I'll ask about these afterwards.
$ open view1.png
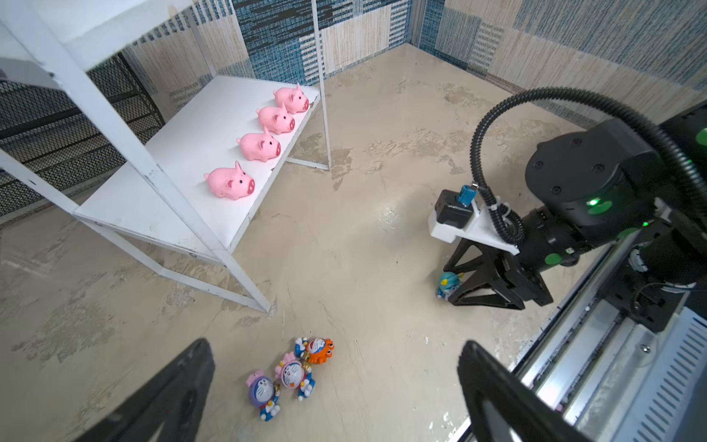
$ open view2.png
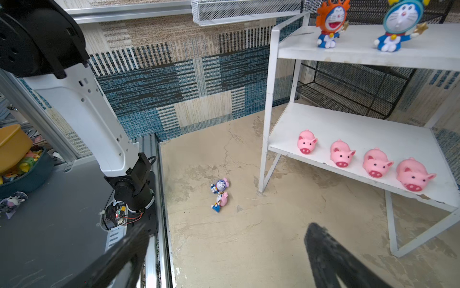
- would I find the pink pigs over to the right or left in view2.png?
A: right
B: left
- A
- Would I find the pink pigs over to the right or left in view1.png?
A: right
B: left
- B
